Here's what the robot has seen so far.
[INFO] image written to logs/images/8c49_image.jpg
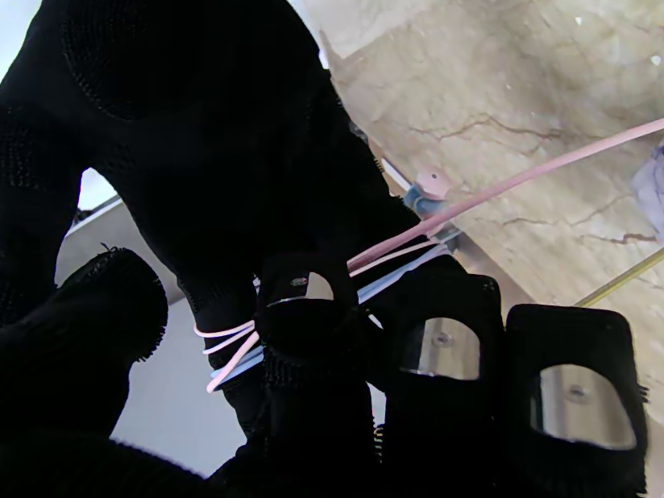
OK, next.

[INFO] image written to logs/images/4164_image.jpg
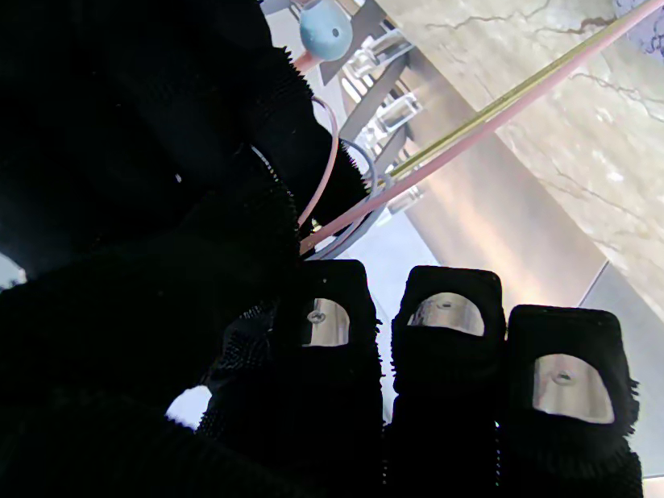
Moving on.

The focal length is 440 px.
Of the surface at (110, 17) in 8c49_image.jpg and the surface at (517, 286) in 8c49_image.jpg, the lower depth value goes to the surface at (110, 17) in 8c49_image.jpg.
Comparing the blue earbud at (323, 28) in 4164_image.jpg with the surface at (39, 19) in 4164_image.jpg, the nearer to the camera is the surface at (39, 19) in 4164_image.jpg.
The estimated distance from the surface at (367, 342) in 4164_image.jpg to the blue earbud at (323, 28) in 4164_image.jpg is 8.9 cm.
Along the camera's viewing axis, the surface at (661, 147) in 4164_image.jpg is 26.1 cm out.
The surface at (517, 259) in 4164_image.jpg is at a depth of 48.2 cm.
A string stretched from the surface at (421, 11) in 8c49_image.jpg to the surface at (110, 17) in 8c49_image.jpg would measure 33.8 cm.
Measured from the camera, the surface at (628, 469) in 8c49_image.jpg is 5.4 cm away.
